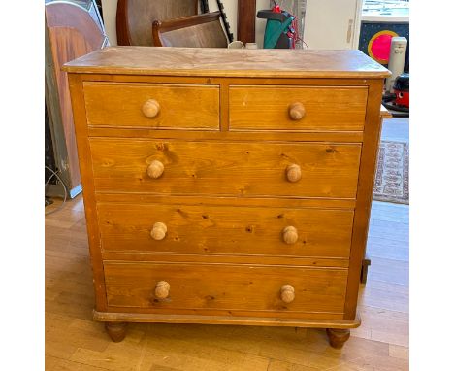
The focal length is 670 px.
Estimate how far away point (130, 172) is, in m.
2.081
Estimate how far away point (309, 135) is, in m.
2.014
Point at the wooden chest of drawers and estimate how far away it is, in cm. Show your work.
Pixel: (227, 184)
Edges: (79, 151), (367, 213)
Size in the image = √((367 - 79)² + (213 - 151)²) = 295 px
Physical size ≈ 90.9 cm
Distance = focal length · physical size / size in the image = 670 · 90.9 / 295 = 206.5 cm
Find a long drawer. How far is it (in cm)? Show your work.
Pixel: (226, 167)
Edges: (94, 163), (356, 171)
Size in the image = √((356 - 94)² + (171 - 163)²) = 262 px
Physical size ≈ 80.1 cm
Distance = focal length · physical size / size in the image = 670 · 80.1 / 262 = 204.8 cm
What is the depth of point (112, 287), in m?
2.219
